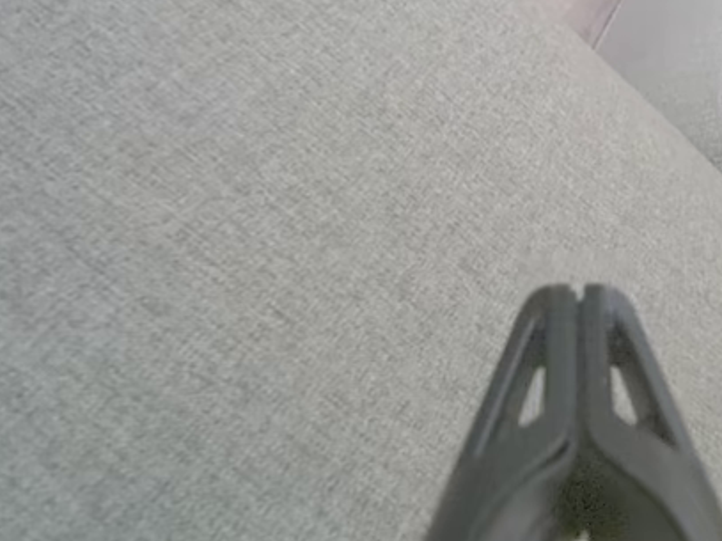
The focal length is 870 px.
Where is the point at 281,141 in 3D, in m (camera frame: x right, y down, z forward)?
(-0.018, -0.031, 0.213)

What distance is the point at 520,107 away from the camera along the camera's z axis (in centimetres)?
29.0

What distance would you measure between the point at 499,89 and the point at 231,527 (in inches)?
7.21

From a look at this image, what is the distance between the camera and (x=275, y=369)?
0.176 metres

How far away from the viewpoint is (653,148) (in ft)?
1.140

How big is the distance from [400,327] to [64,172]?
73 mm

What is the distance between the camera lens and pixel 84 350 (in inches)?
6.31

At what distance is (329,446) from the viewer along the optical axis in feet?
0.567

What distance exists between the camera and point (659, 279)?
27.4cm

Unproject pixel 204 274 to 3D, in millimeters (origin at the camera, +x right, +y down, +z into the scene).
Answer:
(-29, 1, 181)

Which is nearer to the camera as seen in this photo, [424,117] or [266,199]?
[266,199]

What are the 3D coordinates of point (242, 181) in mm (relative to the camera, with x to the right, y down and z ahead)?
(-25, -19, 200)

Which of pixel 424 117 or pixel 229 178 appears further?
pixel 424 117

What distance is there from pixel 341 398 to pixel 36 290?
0.057 meters

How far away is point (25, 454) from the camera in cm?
14.7

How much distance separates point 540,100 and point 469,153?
0.216 ft

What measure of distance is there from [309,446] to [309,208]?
0.059m

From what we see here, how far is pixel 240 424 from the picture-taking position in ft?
0.545

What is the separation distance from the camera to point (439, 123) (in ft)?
0.834

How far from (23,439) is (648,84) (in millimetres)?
634
